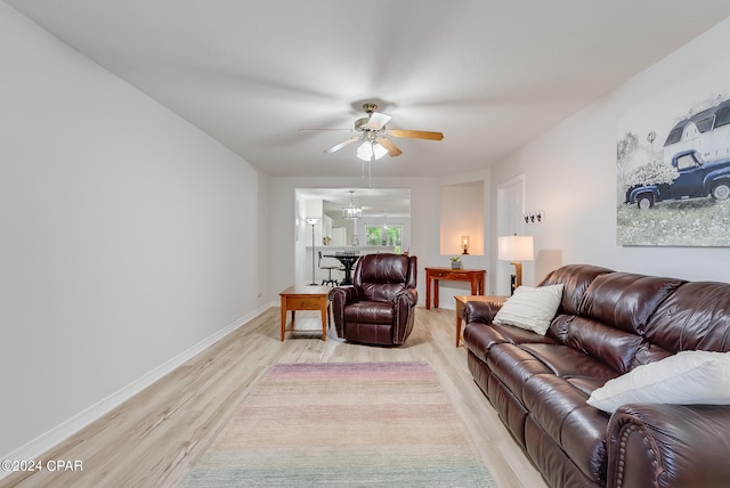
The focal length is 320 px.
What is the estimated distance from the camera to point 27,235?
69.7 inches

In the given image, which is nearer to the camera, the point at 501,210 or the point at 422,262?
the point at 501,210

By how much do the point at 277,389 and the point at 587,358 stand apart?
7.29 feet

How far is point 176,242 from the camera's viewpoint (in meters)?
3.10

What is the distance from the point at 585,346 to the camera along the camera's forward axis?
6.81 feet

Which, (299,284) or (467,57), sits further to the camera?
(299,284)

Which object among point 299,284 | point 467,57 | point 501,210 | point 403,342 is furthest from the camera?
point 299,284

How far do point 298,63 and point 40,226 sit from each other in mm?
1856

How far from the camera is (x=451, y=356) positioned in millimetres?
3309

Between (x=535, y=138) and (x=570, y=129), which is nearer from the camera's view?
(x=570, y=129)

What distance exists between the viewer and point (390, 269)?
13.8 ft

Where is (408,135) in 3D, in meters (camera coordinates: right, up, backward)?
(0.39, 0.97, -2.82)

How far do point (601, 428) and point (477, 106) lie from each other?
8.37 ft

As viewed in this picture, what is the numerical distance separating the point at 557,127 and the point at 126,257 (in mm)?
4189

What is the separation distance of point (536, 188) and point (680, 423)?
3244mm

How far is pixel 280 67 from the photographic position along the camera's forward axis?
224 centimetres

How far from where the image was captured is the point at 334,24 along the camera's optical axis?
180 centimetres

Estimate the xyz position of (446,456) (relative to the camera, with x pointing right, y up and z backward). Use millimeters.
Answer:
(450, -1174, -1747)

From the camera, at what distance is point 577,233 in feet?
9.87

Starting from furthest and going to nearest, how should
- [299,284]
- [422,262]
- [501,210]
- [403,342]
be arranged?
[299,284], [422,262], [501,210], [403,342]

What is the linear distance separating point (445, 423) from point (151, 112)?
338 centimetres

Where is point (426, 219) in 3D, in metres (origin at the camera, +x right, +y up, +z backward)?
(1.14, 0.46, -5.89)

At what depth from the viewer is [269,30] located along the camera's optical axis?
1848 mm
